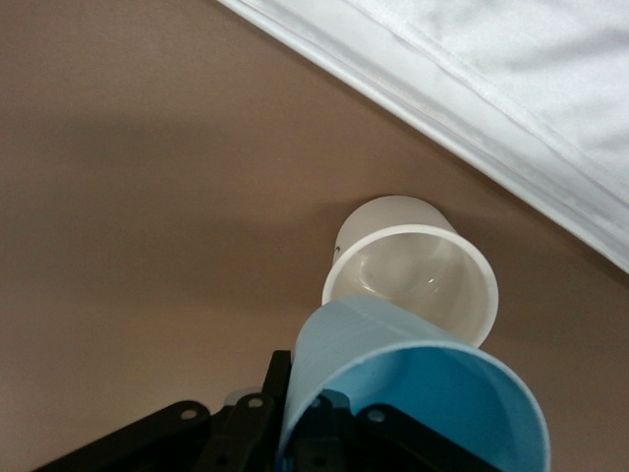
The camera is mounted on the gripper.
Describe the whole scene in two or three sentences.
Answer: A black gripper holds a light blue cup by its rim at the bottom of the view, partly in front of a white cup. Behind them is a plain brown surface, with white fabric across the upper right corner.
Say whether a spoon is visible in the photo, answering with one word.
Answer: No
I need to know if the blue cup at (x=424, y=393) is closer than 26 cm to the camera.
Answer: yes
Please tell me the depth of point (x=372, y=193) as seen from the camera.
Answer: 27.6 cm
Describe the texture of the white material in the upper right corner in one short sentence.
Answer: It is a smooth fabric with soft wrinkles and a hem-like band along its edge.
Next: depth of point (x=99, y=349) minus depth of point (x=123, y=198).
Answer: 5.5 cm
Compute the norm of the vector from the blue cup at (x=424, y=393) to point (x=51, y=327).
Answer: 34.4 cm
